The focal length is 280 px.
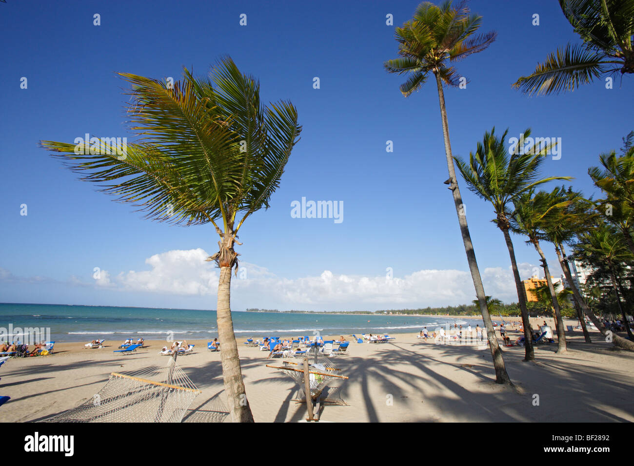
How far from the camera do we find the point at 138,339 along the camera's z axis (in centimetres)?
2480

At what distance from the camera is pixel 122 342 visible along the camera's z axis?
990 inches

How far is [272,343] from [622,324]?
3576 centimetres

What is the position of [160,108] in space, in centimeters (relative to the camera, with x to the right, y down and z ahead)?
(-185, -147, 331)

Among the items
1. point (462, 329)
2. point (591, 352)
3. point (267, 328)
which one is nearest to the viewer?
point (591, 352)

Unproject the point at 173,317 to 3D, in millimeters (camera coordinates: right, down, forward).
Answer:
(-40007, 23570, 78188)

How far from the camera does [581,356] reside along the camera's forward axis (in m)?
12.9

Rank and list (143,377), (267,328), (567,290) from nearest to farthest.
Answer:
1. (143,377)
2. (567,290)
3. (267,328)

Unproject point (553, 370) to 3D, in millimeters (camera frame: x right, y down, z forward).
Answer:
(8580, 4993, 10172)

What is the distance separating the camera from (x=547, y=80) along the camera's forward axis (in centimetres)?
682

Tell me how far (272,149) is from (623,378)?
1244 cm

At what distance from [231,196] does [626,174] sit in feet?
48.5

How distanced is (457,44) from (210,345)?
22.1 metres

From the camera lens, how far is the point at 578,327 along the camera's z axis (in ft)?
115

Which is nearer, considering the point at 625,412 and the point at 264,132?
the point at 264,132

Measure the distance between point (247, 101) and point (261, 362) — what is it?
14.4 m

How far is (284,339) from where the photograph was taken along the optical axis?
27.1 metres

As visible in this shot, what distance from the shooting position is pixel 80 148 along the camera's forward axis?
3186 mm

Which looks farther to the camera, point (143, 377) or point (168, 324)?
point (168, 324)

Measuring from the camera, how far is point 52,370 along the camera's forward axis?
1211 centimetres

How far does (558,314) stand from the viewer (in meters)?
13.4

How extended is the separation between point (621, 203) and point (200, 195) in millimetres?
14884

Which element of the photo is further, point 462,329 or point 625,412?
point 462,329
